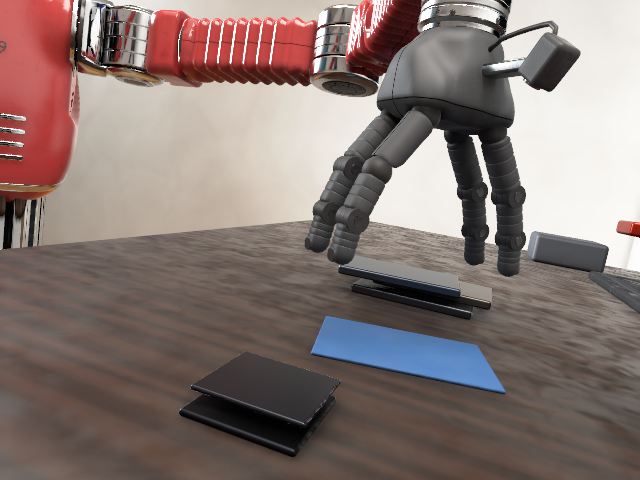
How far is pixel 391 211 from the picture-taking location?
8.378 feet

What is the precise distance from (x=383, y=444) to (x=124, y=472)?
114 millimetres

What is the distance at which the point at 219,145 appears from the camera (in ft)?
9.437

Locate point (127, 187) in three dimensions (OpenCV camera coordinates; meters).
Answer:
(-1.299, -0.354, 3.131)

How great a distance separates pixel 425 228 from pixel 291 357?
227.5 cm

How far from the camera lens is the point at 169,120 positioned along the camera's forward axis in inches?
117.43

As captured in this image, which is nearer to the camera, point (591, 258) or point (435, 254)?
point (435, 254)

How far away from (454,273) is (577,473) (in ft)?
1.804

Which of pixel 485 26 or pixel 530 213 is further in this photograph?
pixel 530 213

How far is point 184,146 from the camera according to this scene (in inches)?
116.54

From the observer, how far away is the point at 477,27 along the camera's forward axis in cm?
29.6

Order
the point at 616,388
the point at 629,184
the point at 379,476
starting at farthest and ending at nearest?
1. the point at 629,184
2. the point at 616,388
3. the point at 379,476

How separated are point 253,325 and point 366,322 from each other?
0.354ft

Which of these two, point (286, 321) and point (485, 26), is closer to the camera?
point (485, 26)

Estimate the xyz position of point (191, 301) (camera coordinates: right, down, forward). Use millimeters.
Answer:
(-108, 52, 390)

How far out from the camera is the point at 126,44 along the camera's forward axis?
2.278ft

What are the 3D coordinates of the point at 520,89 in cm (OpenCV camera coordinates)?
(99.3, -74.5, 229.8)

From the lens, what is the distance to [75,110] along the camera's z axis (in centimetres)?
78.2

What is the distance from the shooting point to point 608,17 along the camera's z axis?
2.154 m

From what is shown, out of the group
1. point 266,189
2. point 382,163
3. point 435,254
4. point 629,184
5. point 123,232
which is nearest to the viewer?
point 382,163

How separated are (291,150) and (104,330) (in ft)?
8.171

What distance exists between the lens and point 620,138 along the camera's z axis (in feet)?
7.131

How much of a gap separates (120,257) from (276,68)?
32.5cm
